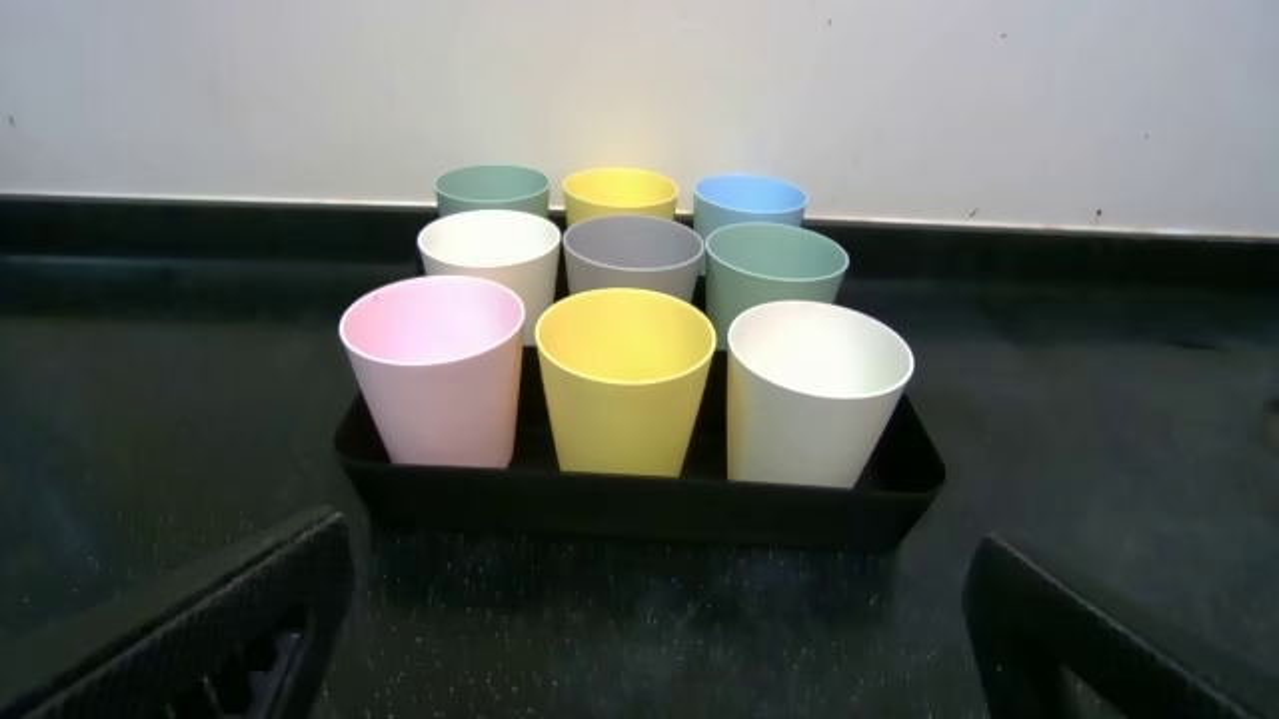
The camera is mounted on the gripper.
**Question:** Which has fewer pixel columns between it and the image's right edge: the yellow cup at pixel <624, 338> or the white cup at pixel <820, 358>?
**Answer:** the white cup

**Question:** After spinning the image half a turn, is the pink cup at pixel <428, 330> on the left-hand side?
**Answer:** no

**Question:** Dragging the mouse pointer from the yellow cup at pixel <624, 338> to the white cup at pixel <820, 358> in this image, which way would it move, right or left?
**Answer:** right

